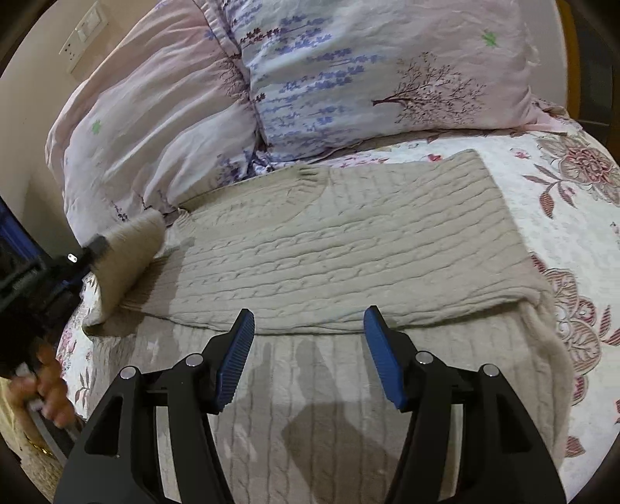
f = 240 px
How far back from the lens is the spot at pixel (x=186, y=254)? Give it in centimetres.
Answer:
25.6
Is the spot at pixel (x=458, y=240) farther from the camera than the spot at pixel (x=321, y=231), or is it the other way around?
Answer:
spot at pixel (x=321, y=231)
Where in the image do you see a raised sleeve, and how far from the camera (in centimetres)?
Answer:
(x=128, y=256), 19.1 cm
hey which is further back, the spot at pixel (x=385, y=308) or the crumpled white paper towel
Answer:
not visible
